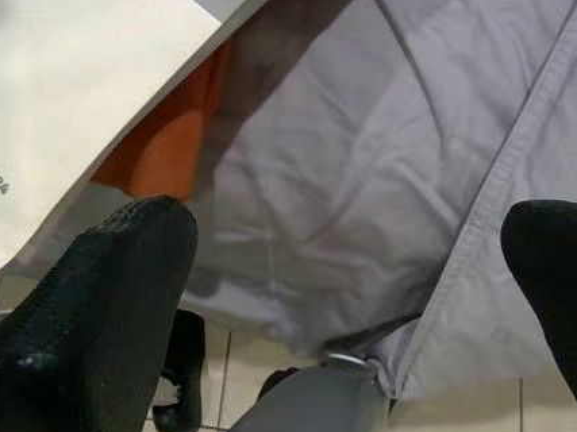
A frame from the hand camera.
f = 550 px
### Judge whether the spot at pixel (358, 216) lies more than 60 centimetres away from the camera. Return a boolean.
false

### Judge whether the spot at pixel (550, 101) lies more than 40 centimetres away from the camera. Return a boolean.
false

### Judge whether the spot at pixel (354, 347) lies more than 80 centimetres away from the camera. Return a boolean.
false

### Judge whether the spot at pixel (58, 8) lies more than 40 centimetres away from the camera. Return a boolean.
false

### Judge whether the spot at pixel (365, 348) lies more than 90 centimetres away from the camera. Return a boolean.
false

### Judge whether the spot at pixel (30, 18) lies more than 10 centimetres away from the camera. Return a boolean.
true

